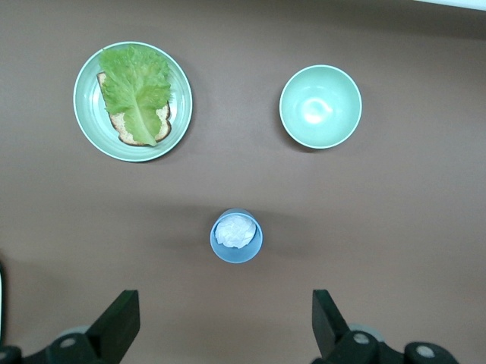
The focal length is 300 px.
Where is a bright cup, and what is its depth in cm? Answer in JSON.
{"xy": [235, 255], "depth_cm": 47.7}
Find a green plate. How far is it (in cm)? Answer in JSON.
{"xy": [92, 115], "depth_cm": 50.6}
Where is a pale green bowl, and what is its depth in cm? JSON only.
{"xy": [321, 105], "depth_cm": 51.6}
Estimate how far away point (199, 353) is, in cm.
57.1
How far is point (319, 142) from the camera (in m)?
0.507
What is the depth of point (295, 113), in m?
0.515
